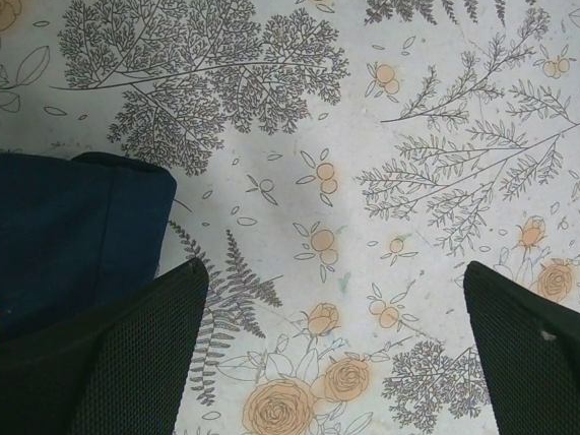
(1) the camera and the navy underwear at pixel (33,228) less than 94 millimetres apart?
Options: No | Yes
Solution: No
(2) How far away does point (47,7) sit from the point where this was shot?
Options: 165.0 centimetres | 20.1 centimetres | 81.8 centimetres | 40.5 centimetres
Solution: 20.1 centimetres
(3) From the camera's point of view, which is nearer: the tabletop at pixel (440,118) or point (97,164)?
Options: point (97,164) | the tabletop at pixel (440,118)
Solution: point (97,164)
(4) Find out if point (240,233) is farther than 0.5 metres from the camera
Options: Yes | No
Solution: No
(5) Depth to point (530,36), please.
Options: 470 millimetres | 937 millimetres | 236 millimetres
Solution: 236 millimetres
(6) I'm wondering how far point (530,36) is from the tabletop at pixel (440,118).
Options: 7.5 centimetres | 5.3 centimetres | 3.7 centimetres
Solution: 7.5 centimetres
